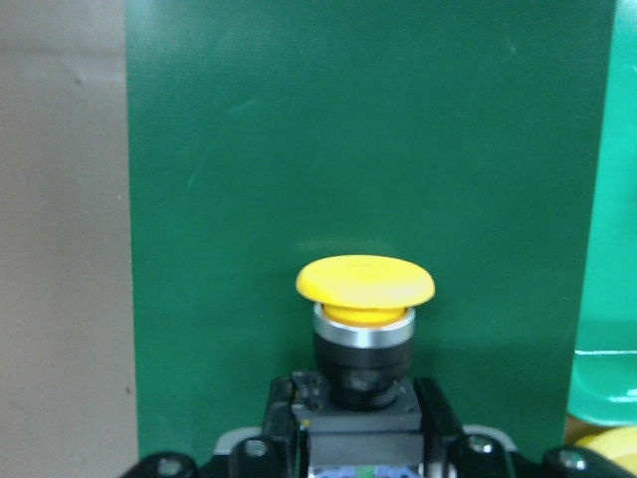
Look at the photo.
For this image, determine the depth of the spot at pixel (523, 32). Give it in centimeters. Approximately 14.0 cm.
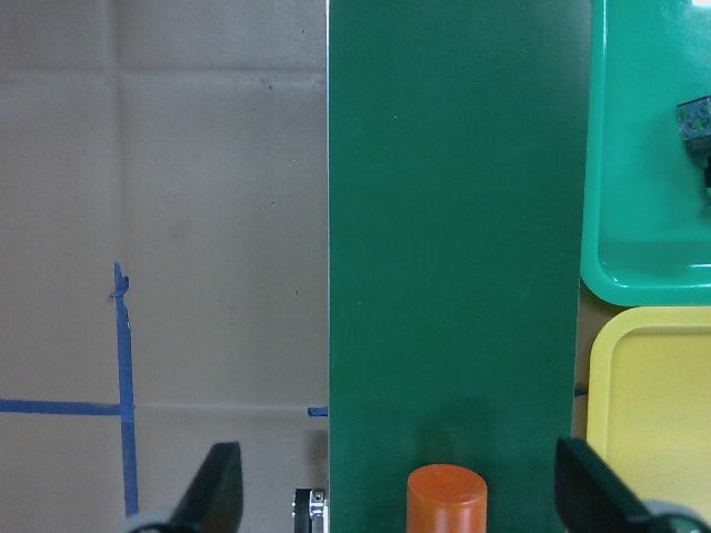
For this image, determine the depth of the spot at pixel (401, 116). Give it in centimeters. Approximately 29.2 cm.
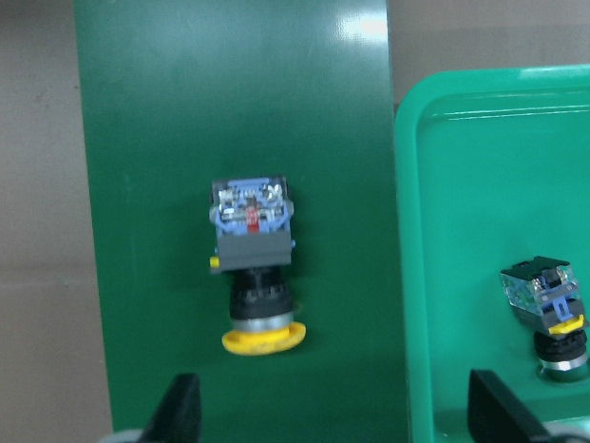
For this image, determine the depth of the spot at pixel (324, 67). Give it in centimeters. Approximately 21.0 cm.
